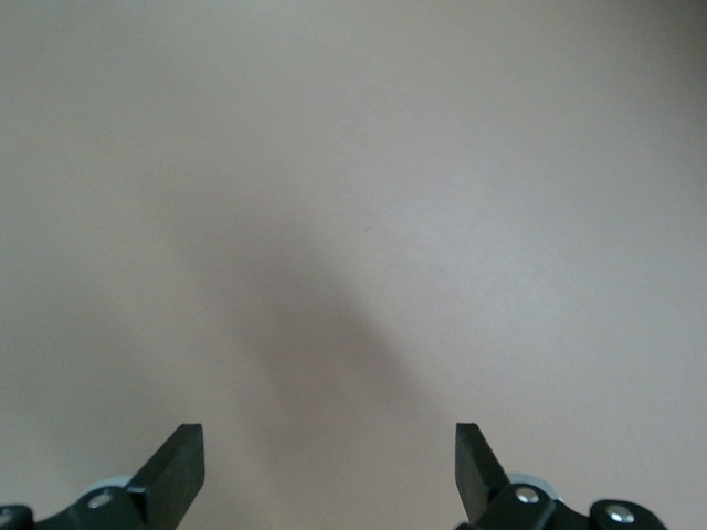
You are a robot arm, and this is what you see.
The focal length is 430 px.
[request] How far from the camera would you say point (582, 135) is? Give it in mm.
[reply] 353
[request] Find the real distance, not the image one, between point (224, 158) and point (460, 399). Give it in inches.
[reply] 11.6
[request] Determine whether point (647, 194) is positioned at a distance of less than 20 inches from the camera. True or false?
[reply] True.
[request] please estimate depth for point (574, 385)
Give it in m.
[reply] 0.353
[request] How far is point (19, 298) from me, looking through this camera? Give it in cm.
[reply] 40.0
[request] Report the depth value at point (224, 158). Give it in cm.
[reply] 38.3
